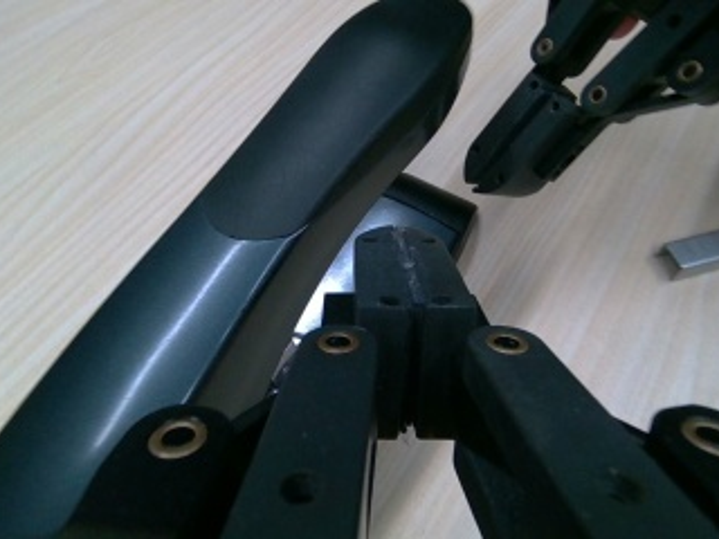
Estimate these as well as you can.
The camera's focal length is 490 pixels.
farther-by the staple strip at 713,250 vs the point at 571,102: 49 mm.
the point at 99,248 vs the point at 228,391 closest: The point at 228,391.
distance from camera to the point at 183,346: 98 mm.
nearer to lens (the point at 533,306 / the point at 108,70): The point at 533,306.
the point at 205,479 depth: 53 mm.
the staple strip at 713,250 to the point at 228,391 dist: 193 mm.
